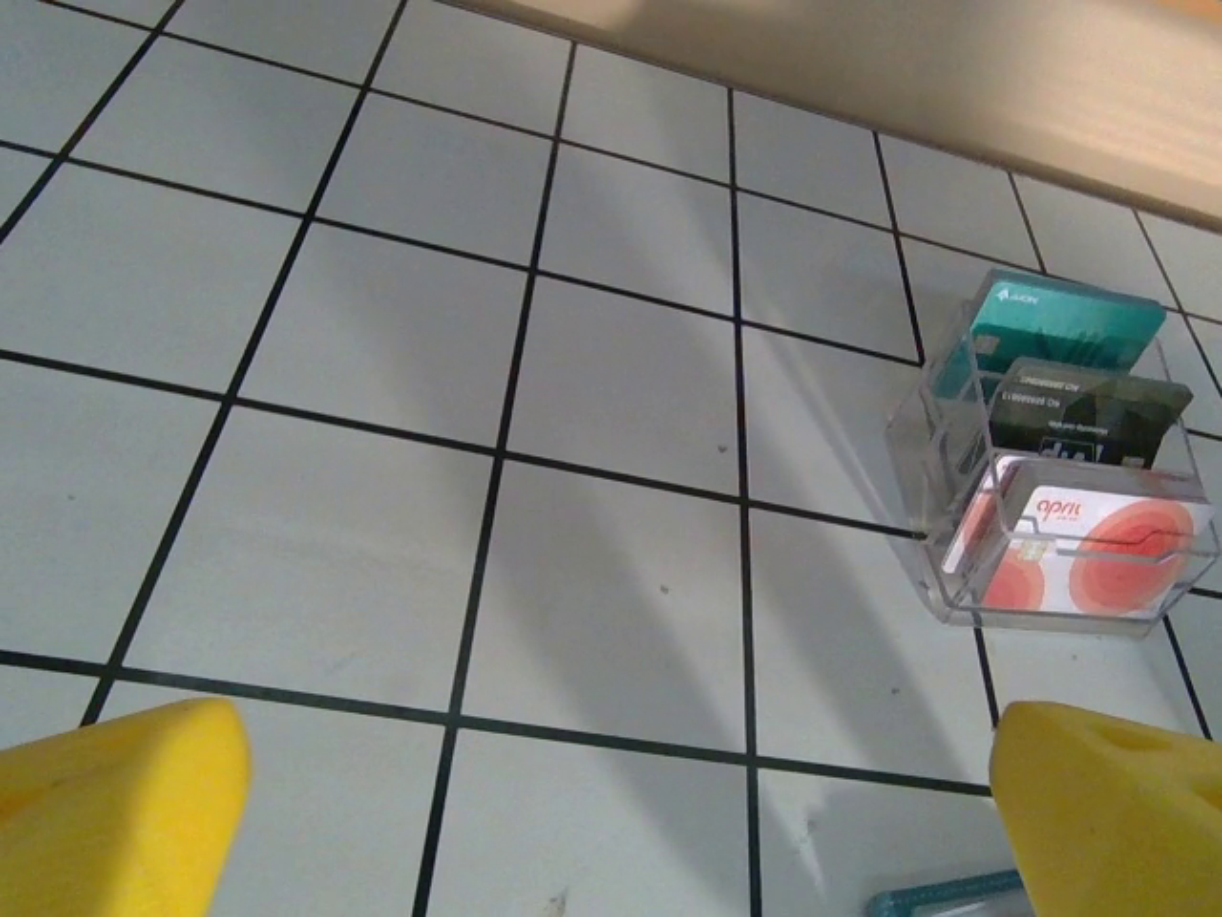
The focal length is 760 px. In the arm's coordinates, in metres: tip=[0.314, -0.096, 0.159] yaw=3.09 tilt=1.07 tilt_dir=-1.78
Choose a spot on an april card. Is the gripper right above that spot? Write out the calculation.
April card: at (1087, 556)
Spot straight below the gripper: (468, 865)
Offset right in the image ≈ 0.218 m
Offset up in the image ≈ 0.106 m
Image right, in the arm's axes = (cos(yaw), sin(yaw)) = (cos(3.09), sin(3.09)) = (-0.999, 0.052)
Image up, in the arm's axes = (-sin(yaw), cos(yaw)) = (-0.052, -0.999)
Move = offset right × image right + offset up × image up = 0.218 × (-0.999, 0.052) + 0.106 × (-0.052, -0.999) = (-0.223, -0.095) m
Goal = tip + move = (0.314, -0.096) + (-0.223, -0.095) = (0.091, -0.191) m
Length of the move = √((-0.223)² + (-0.095)²) = 0.242 m
Lined up (within 0.02 m)? 0.242 ≥ 0.02, so no
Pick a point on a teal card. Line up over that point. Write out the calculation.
Teal card: at (1062, 325)
Spot straight below the gripper: (468, 865)
Offset right in the image ≈ 0.212 m
Offset up in the image ≈ 0.196 m
Image right, in the arm's axes = (cos(yaw), sin(yaw)) = (cos(3.09), sin(3.09)) = (-0.999, 0.052)
Image up, in the arm's axes = (-sin(yaw), cos(yaw)) = (-0.052, -0.999)
Move = offset right × image right + offset up × image up = 0.212 × (-0.999, 0.052) + 0.196 × (-0.052, -0.999) = (-0.222, -0.185) m
Goal = tip + move = (0.314, -0.096) + (-0.222, -0.185) = (0.092, -0.281) m
Length of the move = √((-0.222)² + (-0.185)²) = 0.289 m
Already lined up (within 0.02 m)? 0.289 ≥ 0.02, so no
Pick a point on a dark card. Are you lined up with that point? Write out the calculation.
Dark card: at (1087, 405)
Spot straight below the gripper: (468, 865)
Offset right in the image ≈ 0.221 m
Offset up in the image ≈ 0.164 m
Image right, in the arm's axes = (cos(yaw), sin(yaw)) = (cos(3.09), sin(3.09)) = (-0.999, 0.052)
Image up, in the arm's axes = (-sin(yaw), cos(yaw)) = (-0.052, -0.999)
Move = offset right × image right + offset up × image up = 0.221 × (-0.999, 0.052) + 0.164 × (-0.052, -0.999) = (-0.229, -0.152) m
Goal = tip + move = (0.314, -0.096) + (-0.229, -0.152) = (0.085, -0.248) m
Length of the move = √((-0.229)² + (-0.152)²) = 0.275 m
Lined up (within 0.02 m)? 0.275 ≥ 0.02, so no
